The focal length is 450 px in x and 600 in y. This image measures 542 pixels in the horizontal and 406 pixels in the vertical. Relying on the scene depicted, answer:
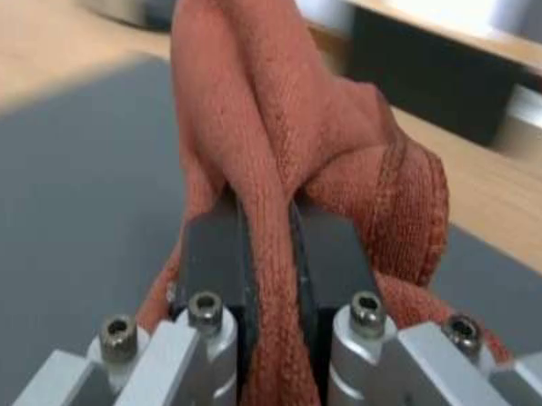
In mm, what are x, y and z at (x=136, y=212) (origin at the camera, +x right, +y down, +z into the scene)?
(-110, 6, 354)

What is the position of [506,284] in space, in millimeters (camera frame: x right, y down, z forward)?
(183, 48, 370)

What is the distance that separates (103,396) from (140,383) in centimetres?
1.6

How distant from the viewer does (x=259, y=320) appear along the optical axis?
0.323ft

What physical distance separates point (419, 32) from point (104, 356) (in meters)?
0.520

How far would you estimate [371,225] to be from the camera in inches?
5.49

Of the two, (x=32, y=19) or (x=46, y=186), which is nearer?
(x=46, y=186)

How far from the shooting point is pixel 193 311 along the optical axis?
3.36 inches

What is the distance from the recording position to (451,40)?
51.6 cm

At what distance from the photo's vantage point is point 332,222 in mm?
114

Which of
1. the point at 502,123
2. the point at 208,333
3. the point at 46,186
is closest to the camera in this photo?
the point at 208,333

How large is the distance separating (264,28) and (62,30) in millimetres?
577

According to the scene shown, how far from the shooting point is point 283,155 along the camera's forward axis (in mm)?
126

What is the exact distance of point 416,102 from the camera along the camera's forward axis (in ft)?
1.836

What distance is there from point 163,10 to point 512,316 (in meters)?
0.514

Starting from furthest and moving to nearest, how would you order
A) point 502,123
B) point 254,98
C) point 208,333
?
point 502,123 > point 254,98 > point 208,333

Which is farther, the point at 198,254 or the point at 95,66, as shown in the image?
the point at 95,66

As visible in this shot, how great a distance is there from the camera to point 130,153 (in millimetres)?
409

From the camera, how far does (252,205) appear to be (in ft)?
0.372

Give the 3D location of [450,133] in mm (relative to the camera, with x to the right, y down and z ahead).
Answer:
(207, -61, 541)

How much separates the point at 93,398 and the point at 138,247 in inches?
10.28

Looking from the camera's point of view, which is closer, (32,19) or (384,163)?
(384,163)

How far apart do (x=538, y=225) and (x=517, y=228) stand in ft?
0.077
